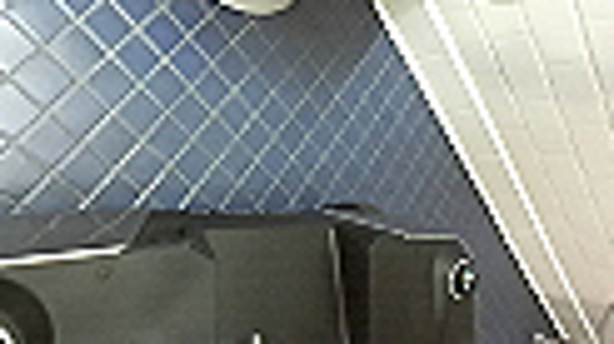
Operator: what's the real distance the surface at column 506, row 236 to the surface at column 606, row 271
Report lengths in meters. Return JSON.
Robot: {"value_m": 0.262}
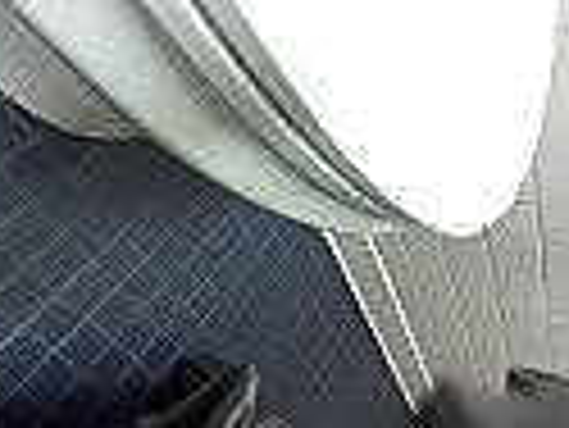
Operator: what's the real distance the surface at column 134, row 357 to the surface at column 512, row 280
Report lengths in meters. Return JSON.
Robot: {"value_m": 0.614}
